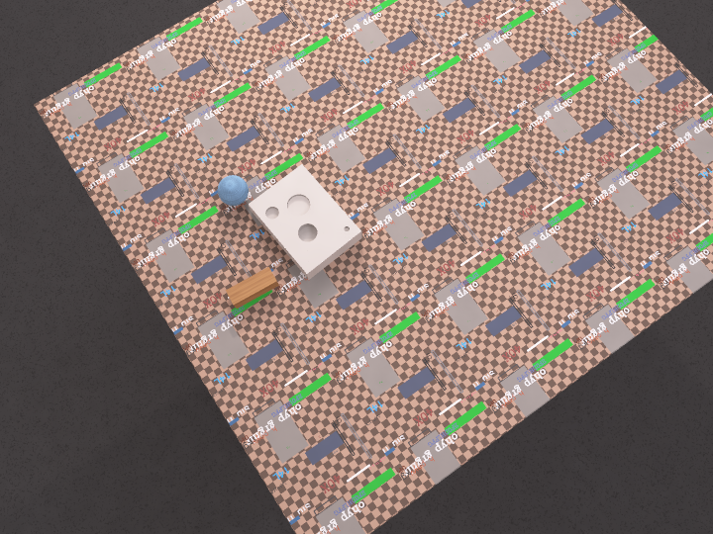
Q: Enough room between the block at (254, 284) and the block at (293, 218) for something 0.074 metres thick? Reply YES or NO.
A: NO
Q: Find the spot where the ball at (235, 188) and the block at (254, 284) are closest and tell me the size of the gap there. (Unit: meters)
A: 0.138
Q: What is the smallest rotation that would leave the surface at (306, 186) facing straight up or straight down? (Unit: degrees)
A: 0
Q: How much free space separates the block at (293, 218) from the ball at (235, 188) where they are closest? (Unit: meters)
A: 0.016
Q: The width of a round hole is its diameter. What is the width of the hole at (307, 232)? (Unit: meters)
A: 0.035
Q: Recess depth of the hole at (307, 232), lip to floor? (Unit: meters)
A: 0.015
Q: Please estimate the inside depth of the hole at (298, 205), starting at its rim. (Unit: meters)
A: 0.006
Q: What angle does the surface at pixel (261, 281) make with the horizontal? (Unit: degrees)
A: 1
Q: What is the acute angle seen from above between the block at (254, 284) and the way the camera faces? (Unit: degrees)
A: 63
